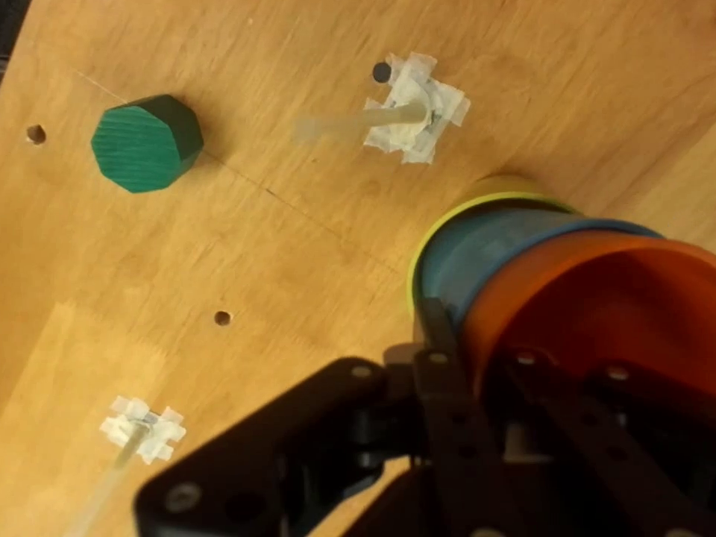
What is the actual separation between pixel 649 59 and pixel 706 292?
0.465 feet

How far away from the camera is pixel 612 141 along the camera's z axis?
0.880 ft

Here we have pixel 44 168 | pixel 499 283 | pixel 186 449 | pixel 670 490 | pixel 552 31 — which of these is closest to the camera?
pixel 670 490

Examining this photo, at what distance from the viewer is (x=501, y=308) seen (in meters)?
0.141

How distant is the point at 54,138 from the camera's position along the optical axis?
0.273m

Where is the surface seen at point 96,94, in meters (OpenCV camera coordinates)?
(-0.127, -0.085, 0.264)

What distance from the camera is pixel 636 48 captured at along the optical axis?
0.826 feet

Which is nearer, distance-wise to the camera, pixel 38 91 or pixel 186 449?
pixel 38 91

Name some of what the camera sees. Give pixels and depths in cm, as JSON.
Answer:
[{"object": "orange-red cup", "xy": [651, 314], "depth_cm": 18.2}, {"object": "dark green block", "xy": [140, 145], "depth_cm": 23.5}, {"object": "blue cup", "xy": [483, 235], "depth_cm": 18.0}]

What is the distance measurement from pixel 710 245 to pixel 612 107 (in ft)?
0.306

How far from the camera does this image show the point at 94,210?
28.7 centimetres

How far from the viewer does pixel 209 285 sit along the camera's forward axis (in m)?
0.303

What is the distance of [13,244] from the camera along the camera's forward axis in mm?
296

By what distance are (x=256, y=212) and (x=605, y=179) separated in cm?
17.7

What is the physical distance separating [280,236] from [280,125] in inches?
2.28

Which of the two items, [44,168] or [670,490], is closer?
[670,490]

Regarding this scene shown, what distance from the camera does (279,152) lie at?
27.3 centimetres

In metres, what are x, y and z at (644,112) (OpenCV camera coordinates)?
(0.135, -0.074, 0.263)
